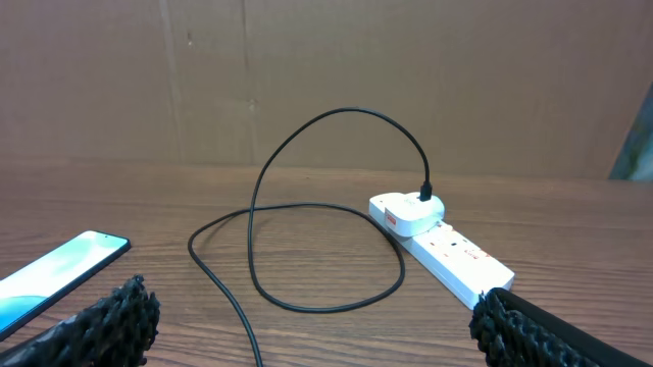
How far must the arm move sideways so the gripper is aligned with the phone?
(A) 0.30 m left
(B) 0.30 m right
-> (A) 0.30 m left
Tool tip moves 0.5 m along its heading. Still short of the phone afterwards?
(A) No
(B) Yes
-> (A) No
